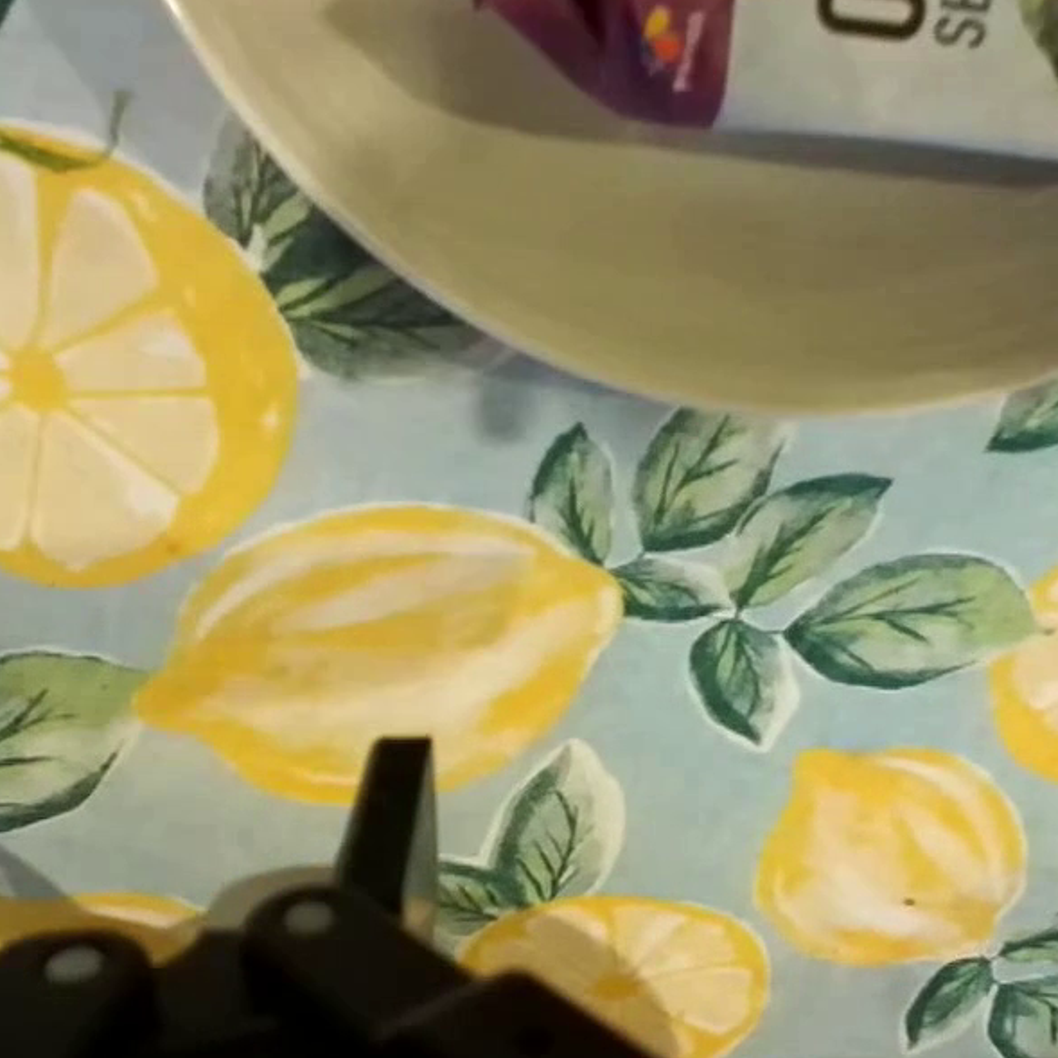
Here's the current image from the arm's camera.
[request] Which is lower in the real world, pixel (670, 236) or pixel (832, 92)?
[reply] Pixel (670, 236) is lower.
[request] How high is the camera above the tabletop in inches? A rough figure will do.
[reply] It's 8 inches up.
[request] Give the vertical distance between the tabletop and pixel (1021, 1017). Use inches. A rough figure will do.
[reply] Its height is 0 inches.
